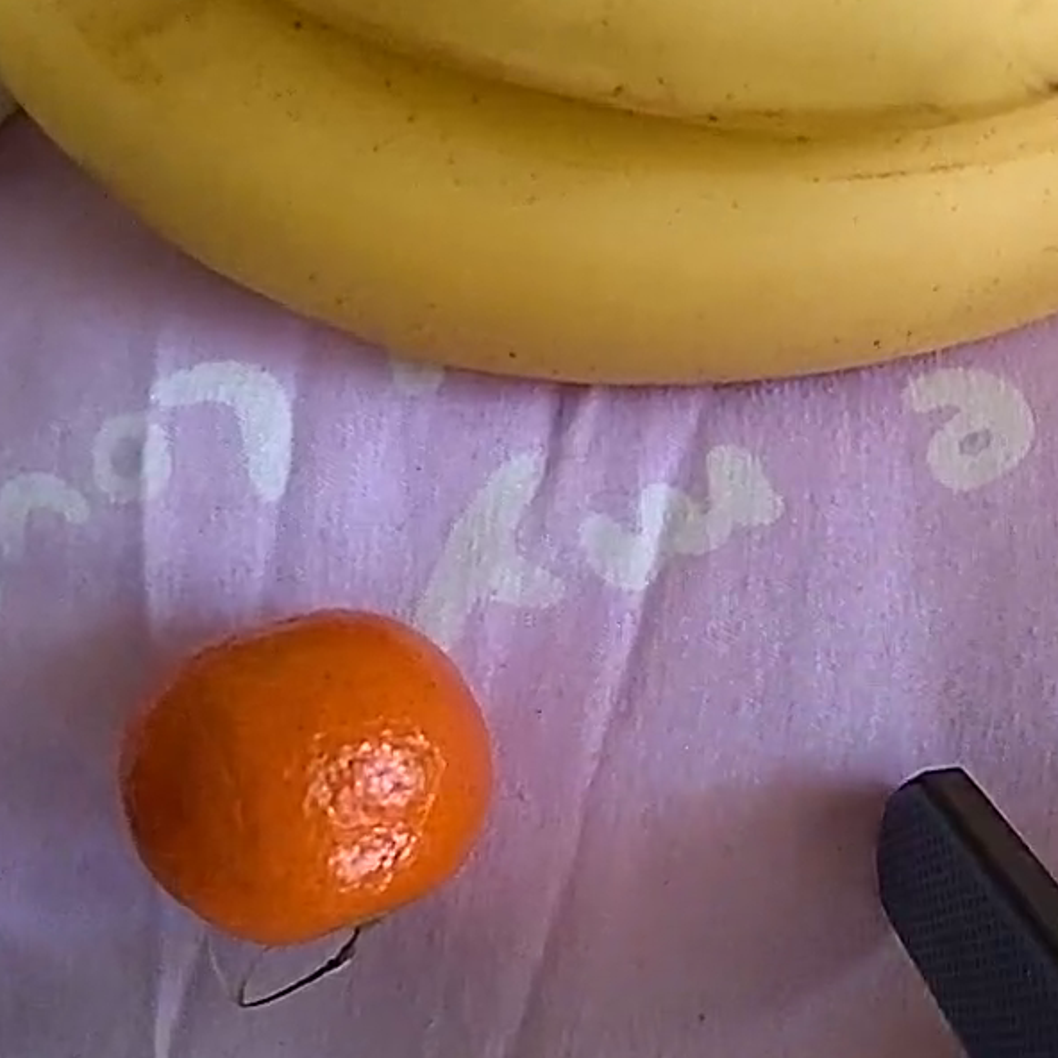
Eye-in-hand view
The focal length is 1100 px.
- If someone accidentally deleted half the image and the mandarin at <310, 774> survived, which half went, left or right?
= right
- If a spotlight crossed the photo starting at the right edge, would it light the mandarin at <310, 774> before or after lighting the centre?
= after
